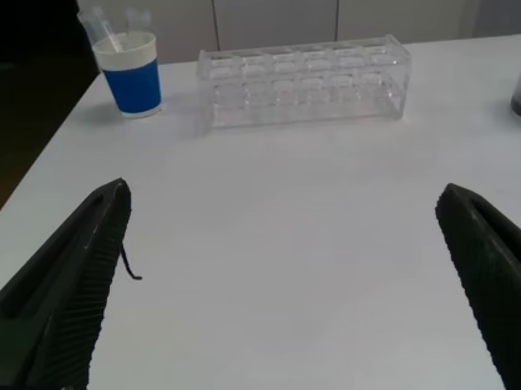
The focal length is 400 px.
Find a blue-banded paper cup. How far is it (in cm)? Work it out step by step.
Position in the image: (130, 66)
Edge pixels: (123, 34), (132, 117)
Size in the image = √((132 − 123)² + (117 − 34)²) = 83 px
Real size ≈ 10.8 cm
Distance from the camera = focal length × real size ÷ size in the image = 400 × 10.8 ÷ 83 = 52.0 cm
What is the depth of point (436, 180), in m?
0.386
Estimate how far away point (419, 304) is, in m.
0.285
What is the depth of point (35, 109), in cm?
248.6
